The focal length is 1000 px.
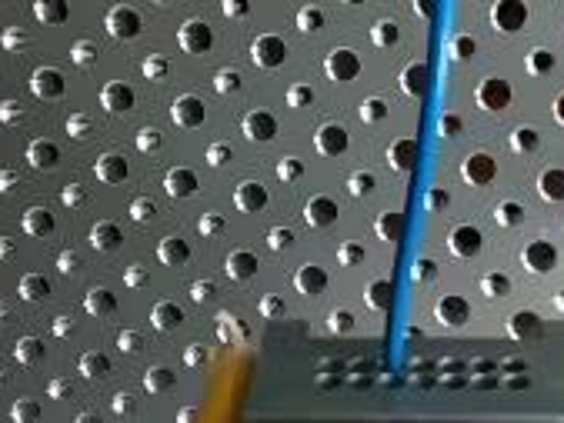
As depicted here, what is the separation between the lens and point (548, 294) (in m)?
0.26

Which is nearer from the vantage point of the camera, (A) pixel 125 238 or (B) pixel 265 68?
(B) pixel 265 68

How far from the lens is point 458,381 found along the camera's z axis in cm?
11.5

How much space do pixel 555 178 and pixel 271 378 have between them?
6.20 inches

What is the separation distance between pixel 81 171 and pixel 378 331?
3.70 inches

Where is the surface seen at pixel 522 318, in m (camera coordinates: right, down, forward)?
(0.066, 0.029, 0.269)

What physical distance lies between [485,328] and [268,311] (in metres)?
0.06

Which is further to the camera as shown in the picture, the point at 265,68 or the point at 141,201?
the point at 141,201

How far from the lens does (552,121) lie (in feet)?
0.82

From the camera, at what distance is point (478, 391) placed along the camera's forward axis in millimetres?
112

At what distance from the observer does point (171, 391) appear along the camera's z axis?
0.30m

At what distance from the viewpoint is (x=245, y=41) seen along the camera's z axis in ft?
0.88

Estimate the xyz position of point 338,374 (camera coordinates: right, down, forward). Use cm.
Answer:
(0.7, 2.0, 11.9)

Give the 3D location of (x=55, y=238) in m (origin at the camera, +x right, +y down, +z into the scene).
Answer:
(-0.064, 0.008, 0.297)

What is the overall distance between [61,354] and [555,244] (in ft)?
0.49

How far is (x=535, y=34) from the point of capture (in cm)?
24.6

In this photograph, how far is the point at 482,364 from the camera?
0.384ft

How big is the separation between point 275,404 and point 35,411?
0.22 meters

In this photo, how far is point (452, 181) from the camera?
261mm

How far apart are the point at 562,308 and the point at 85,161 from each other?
0.14m
